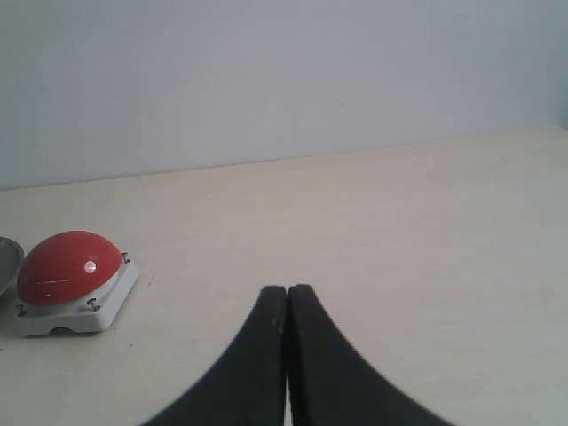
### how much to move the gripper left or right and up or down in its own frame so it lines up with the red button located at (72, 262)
Left 184 mm, down 116 mm.

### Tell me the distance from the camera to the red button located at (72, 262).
389 mm.

